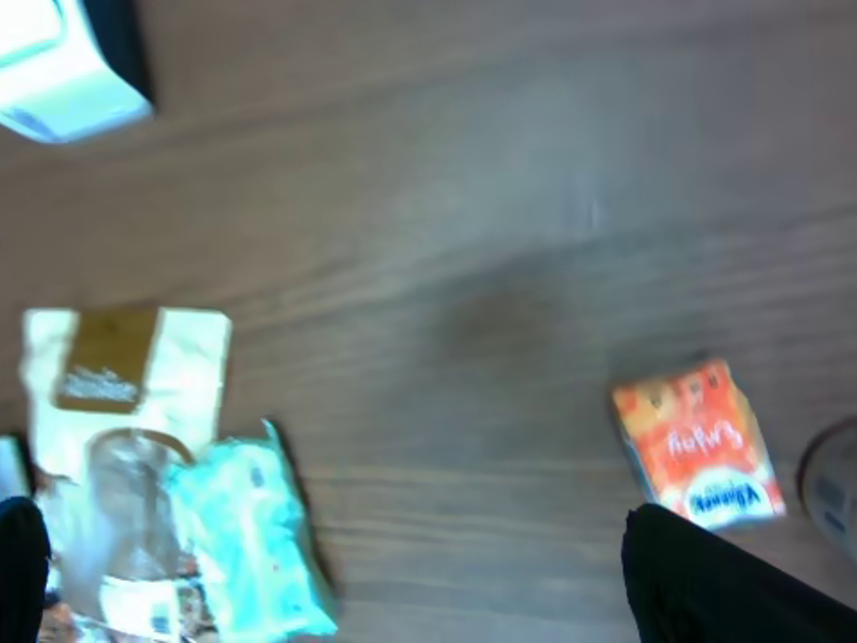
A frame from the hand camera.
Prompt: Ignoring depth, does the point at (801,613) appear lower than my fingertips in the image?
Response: Yes.

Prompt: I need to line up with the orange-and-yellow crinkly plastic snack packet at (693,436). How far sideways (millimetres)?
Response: Right 159 mm.

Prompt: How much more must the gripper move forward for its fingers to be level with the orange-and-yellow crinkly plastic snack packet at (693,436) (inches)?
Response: ~5.9 in.

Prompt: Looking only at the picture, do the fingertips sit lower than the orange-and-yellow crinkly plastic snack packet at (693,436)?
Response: Yes.

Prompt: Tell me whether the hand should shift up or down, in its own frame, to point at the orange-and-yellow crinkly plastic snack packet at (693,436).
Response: Down.

